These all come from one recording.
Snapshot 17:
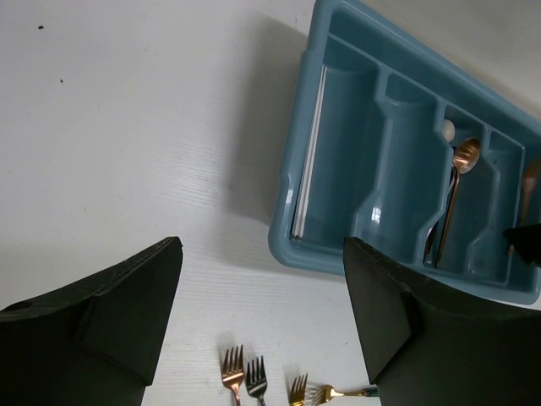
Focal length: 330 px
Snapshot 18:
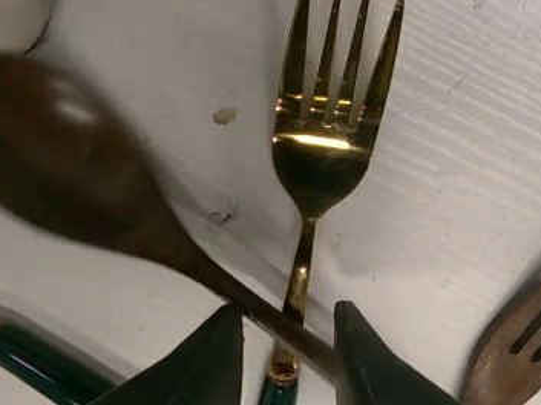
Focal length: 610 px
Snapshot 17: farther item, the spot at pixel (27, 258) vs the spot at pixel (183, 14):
The spot at pixel (183, 14).
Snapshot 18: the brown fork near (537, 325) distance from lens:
16 cm.
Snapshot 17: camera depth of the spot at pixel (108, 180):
33 cm.
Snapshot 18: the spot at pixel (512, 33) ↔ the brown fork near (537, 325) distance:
8 cm.
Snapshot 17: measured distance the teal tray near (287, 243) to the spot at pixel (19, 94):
28 cm.
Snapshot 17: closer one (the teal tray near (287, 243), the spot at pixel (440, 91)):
The teal tray near (287, 243).
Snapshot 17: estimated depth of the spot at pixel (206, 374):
38 cm.
